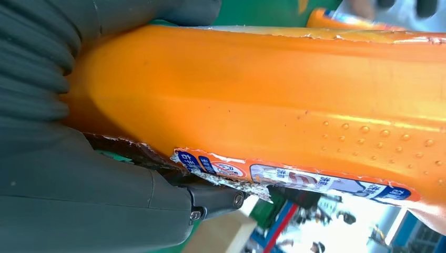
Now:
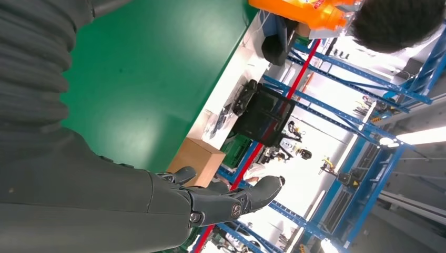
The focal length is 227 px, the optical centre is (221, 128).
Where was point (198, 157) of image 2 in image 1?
[225, 227]
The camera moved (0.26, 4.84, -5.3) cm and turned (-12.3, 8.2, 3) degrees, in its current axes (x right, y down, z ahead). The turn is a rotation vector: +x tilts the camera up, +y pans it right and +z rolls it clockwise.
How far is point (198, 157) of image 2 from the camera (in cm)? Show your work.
Same point in image 1: (225, 227)
Lens distortion: small
Corrected for the turn = (225, 227) rotated by (12.3, -8.2, -3) degrees = (197, 174)
Shift in y = 174 − 157 = 17 px
Pixels from centre = 174 − 128 = 46 px
Depth = (focal length × move down − pixels from centre × move ahead) / shift = (227 × 4.84 − 46 × (-5.3)) / 17 = (1098.68 − (-243.8)) / 17 = 1342.48 / 17 = 79.0 cm
